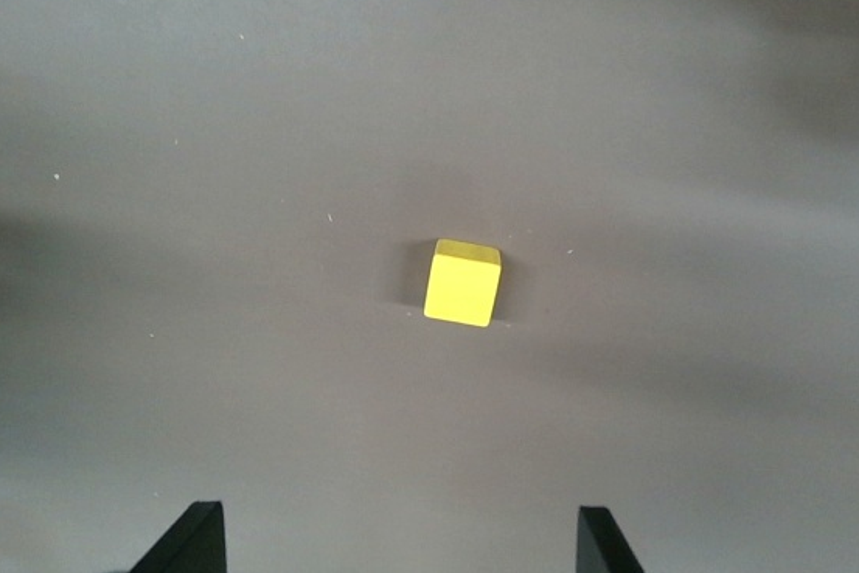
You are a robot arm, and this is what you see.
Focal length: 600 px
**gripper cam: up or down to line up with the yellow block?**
Up

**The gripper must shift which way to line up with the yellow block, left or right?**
Right

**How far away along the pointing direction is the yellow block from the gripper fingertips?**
11.1 in

